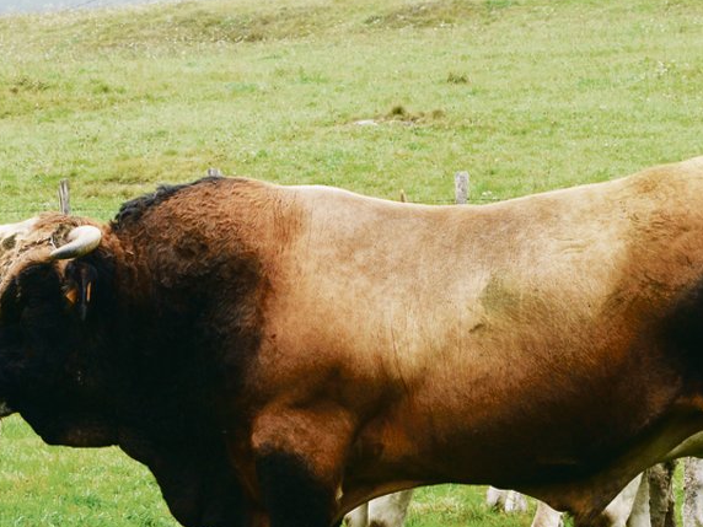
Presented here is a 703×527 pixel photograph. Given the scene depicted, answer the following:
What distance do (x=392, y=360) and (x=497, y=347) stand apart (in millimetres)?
559

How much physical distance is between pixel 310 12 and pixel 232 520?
46.8m

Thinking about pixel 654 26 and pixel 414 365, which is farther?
pixel 654 26

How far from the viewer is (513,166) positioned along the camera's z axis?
91.4 ft

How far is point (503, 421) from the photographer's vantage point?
8.06 metres

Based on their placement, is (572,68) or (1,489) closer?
(1,489)

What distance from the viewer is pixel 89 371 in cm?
887

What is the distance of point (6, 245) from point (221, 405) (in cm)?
260

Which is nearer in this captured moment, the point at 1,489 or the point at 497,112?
the point at 1,489

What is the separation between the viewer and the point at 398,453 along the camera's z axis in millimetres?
8331

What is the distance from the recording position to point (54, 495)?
44.8 feet

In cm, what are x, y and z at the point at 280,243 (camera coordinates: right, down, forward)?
(-38, -11, 860)

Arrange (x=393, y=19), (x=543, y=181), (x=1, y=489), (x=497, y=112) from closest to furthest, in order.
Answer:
(x=1, y=489) → (x=543, y=181) → (x=497, y=112) → (x=393, y=19)

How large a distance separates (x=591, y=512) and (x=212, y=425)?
2.13m

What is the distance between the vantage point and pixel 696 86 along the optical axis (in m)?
34.7

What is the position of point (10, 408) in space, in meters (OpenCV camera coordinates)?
(-1.94, 0.83, 9.03)

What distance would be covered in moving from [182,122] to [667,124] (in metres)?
10.7

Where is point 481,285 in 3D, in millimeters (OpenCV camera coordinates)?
(674, 115, 8169)

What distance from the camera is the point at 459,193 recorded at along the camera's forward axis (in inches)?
757

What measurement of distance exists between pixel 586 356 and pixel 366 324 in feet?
3.87

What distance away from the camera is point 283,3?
192 feet

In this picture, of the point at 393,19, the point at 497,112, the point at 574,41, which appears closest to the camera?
the point at 497,112

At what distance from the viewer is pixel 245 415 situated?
845cm
